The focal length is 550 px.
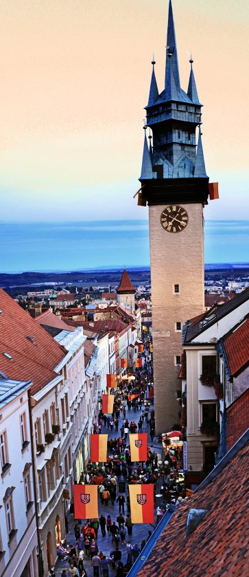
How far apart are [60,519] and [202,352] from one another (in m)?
11.2

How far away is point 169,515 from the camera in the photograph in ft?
49.3

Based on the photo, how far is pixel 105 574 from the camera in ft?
74.1

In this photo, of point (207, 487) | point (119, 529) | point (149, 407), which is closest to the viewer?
point (207, 487)

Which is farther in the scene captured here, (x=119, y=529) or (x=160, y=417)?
(x=160, y=417)

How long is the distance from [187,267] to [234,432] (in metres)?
29.9

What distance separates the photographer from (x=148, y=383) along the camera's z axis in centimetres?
6807

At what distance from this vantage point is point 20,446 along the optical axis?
2144 centimetres

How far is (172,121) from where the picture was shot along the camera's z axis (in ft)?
150

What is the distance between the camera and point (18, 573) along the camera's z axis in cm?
2031

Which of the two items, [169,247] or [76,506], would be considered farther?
[169,247]

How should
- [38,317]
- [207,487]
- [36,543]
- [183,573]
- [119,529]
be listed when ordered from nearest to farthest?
1. [183,573]
2. [207,487]
3. [36,543]
4. [119,529]
5. [38,317]

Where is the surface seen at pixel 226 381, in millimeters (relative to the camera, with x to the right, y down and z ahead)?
(4696, 4252, 25540)

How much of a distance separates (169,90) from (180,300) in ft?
57.9

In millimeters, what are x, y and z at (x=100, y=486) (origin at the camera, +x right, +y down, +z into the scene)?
(-1365, 11296, 31908)

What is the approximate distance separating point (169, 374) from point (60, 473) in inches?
756

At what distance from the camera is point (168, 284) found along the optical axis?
46843 mm

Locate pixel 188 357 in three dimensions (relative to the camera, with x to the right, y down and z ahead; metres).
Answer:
(3.58, 3.84, 30.86)

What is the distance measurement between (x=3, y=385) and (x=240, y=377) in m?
8.98

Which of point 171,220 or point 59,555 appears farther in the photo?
point 171,220

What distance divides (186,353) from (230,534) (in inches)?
895

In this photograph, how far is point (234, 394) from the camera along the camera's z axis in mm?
21947

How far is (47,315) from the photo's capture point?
1845 inches
